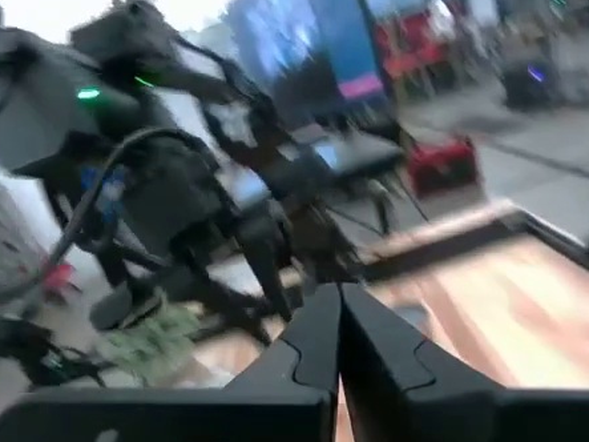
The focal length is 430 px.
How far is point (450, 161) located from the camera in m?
3.305

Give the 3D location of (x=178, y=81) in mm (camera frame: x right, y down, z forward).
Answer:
(-96, -116, 363)

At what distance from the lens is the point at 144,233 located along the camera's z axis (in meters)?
0.284

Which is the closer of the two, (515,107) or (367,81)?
(367,81)

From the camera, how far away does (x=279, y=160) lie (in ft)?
1.837

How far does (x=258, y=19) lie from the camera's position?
4.037 ft

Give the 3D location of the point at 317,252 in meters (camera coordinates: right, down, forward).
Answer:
(0.040, 0.055, 0.756)

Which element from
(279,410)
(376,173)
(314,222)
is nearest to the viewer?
(279,410)

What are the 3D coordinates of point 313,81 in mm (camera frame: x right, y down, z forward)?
(48, -354, 1110)

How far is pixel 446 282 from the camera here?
0.719 metres

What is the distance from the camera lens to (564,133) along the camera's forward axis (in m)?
3.863

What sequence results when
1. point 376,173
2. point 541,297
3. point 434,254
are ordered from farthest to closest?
point 376,173 > point 434,254 > point 541,297

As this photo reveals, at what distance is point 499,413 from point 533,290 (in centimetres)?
67.7

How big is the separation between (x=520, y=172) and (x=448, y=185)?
0.652 meters

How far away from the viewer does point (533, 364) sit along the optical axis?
497 mm

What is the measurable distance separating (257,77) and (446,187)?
2.397m

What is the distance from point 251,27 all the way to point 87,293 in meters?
3.568

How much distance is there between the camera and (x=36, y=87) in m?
0.229

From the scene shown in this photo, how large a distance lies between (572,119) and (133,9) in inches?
190.86

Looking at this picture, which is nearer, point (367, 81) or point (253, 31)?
point (367, 81)

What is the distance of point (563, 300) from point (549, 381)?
15.6 centimetres

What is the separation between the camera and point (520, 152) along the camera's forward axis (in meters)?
3.902

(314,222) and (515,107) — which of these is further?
(515,107)
